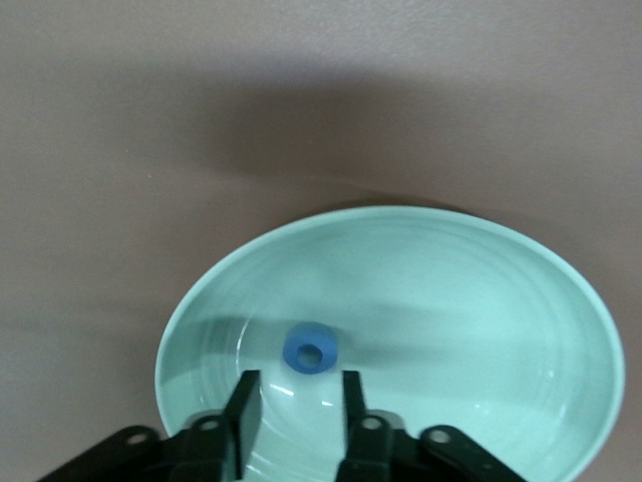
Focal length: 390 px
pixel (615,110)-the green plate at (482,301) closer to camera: Pixel (615,110)
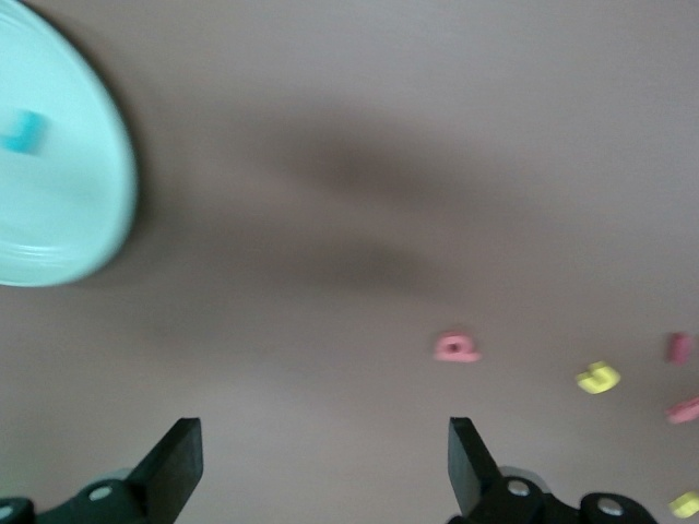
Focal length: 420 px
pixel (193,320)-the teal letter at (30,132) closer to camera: The teal letter at (30,132)
